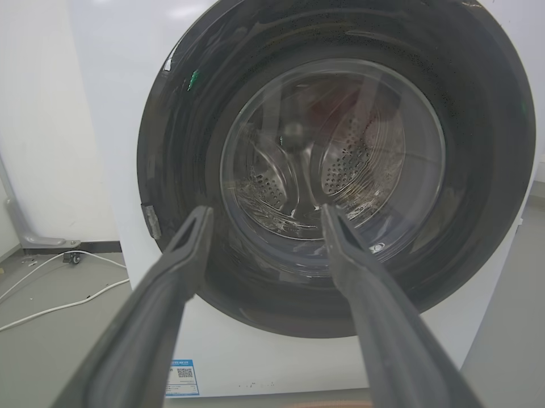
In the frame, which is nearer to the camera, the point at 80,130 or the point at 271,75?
the point at 271,75

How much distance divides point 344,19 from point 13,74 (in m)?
1.049

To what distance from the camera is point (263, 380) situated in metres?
0.547

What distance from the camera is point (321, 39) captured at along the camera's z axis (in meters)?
0.293

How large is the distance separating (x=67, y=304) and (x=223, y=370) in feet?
2.079

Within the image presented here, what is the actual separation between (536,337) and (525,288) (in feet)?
0.714

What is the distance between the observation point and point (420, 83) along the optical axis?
0.317 metres

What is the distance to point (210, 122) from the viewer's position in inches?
12.92

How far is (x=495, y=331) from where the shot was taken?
0.719m

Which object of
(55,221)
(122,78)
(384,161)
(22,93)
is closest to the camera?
(122,78)

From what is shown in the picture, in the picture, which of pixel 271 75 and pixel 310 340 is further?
pixel 310 340

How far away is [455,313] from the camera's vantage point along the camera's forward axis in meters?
0.495

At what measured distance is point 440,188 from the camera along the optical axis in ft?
1.240

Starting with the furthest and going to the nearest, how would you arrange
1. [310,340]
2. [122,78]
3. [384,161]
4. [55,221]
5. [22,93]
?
[55,221]
[22,93]
[310,340]
[384,161]
[122,78]

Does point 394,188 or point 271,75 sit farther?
point 394,188

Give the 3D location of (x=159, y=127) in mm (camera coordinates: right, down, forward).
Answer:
(-128, -87, 312)

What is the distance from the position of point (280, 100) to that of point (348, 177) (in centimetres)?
16.3

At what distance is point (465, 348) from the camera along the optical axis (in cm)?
54.3

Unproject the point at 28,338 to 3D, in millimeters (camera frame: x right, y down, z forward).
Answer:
(-657, 365, 737)

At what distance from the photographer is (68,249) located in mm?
1075

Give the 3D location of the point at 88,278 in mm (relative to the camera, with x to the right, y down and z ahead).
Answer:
(-640, 260, 973)

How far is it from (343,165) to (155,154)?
0.868 feet

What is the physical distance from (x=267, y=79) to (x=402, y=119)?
18.8cm
